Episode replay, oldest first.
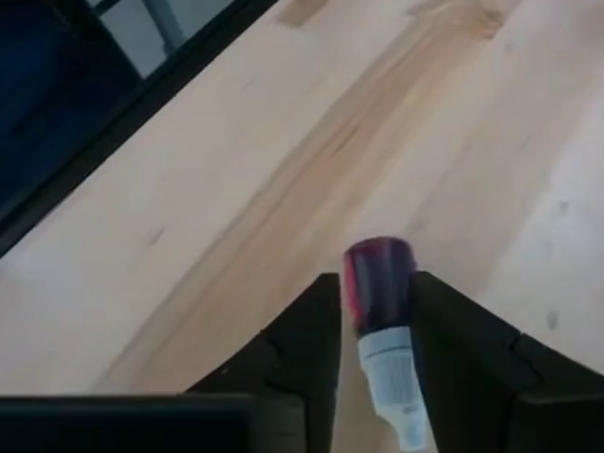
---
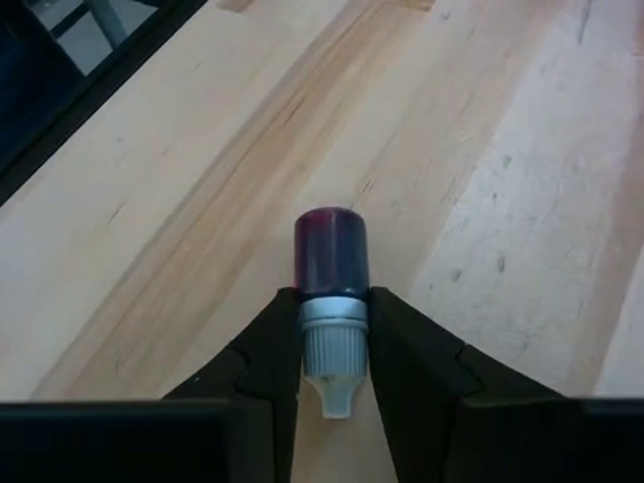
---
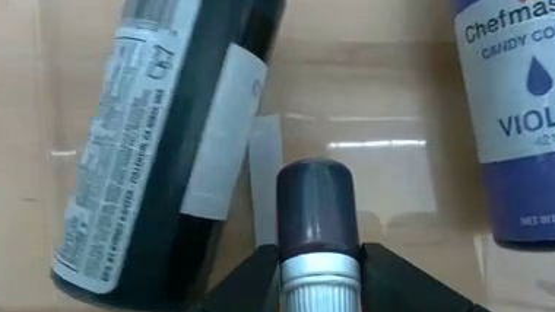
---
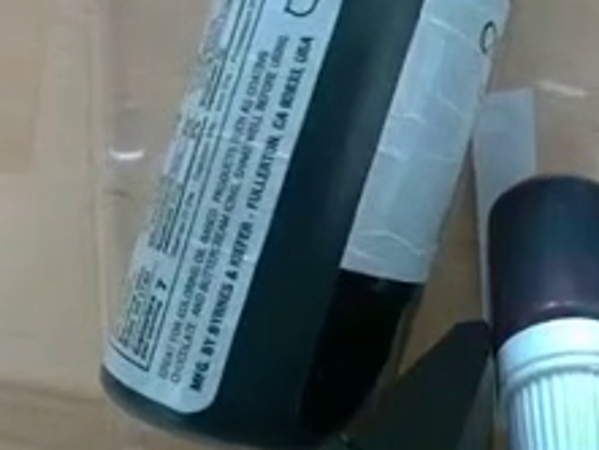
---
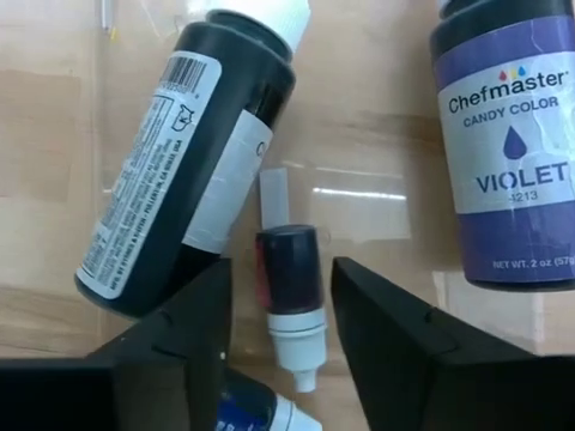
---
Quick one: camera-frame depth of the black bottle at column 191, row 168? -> 9.1 cm
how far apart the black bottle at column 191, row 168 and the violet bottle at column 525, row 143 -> 8.6 cm
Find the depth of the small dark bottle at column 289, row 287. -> 11.0 cm
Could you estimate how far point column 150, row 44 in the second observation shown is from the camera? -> 18.3 cm
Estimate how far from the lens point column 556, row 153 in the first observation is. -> 14.2 cm
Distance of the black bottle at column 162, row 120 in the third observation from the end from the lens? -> 9.0 cm
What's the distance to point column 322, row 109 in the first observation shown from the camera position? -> 17.4 cm
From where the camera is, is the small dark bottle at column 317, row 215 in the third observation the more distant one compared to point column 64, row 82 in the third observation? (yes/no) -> no
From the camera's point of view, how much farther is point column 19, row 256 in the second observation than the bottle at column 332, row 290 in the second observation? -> 3.7 cm
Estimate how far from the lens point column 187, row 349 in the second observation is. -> 11.7 cm
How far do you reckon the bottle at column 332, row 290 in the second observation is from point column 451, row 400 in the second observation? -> 4.4 cm
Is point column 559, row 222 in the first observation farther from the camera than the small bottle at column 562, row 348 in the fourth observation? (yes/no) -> yes
